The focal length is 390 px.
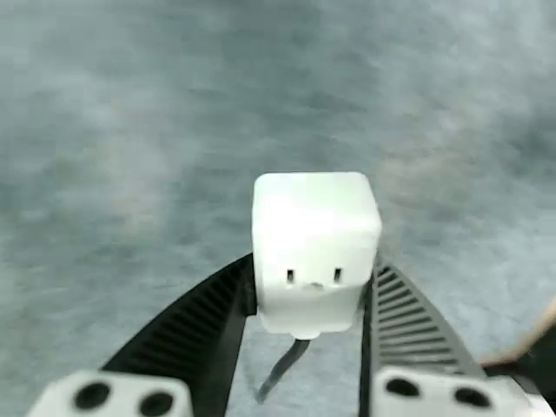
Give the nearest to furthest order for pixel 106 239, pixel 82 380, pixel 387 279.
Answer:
pixel 82 380
pixel 387 279
pixel 106 239

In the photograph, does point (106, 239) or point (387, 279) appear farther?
point (106, 239)

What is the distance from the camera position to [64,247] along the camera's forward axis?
16.6 centimetres

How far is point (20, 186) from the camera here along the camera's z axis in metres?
0.148

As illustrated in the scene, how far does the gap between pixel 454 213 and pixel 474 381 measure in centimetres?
10.7

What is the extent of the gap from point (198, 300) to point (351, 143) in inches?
3.20

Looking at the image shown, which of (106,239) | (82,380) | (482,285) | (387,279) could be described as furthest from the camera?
(482,285)

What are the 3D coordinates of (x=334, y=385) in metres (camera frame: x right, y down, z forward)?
(0.036, 0.105, 0.237)

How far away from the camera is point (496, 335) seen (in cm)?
22.0

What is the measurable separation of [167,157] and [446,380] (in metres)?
0.114

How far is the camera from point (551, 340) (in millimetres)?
219

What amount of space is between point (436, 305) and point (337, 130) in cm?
11.4

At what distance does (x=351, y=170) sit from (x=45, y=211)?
0.122 m

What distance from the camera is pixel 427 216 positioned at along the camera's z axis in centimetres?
16.9

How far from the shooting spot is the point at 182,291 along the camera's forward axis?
186 millimetres

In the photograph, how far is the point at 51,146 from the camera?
0.458 ft

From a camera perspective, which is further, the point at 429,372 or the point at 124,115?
the point at 124,115

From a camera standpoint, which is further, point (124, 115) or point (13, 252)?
point (13, 252)

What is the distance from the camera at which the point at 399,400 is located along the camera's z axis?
7.1 centimetres

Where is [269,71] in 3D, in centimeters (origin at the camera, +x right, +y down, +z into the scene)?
(-0.2, -4.6, 13.0)

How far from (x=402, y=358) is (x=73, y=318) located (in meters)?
0.166

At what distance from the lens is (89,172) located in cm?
14.7

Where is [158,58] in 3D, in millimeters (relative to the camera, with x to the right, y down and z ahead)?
(-37, -48, 125)
